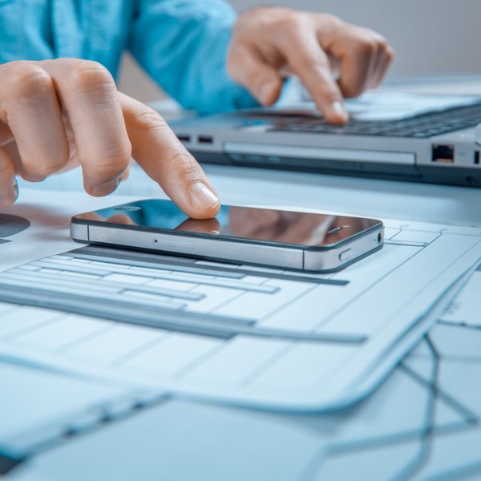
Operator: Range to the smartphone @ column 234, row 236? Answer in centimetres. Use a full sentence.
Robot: From where the picture was taken, the smartphone @ column 234, row 236 is about 39.3 cm away.
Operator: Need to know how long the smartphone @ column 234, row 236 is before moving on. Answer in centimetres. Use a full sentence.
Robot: The length of the smartphone @ column 234, row 236 is about 12.2 cm.
